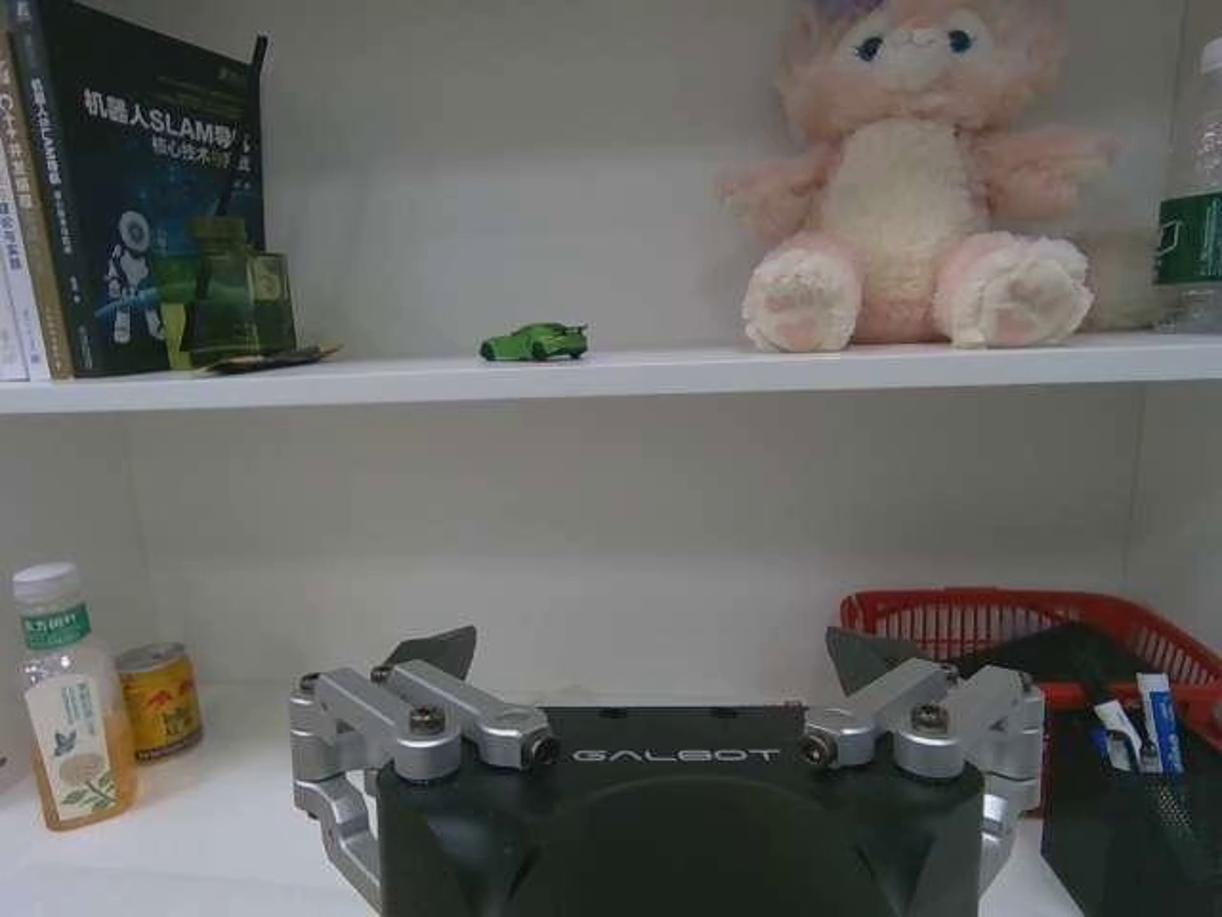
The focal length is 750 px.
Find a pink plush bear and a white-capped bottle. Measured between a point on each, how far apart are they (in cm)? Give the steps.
Pink plush bear: pixel (902, 90), depth ≈ 50.0 cm
White-capped bottle: pixel (69, 682), depth ≈ 56.3 cm
Gap in the image plane ≈ 73.4 cm
Depth gap = 56.3 - 50.0 = 6.3 cm
Total distance = √(gap in the image plane² + depth gap²) = √(73.4² + 6.3²) = 73.7 cm
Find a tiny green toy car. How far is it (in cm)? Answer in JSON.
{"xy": [545, 342], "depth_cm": 48.8}
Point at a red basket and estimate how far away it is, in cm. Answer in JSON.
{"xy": [948, 621], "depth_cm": 67.8}
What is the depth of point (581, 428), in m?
0.696
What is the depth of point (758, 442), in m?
0.677
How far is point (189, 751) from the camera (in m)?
0.679
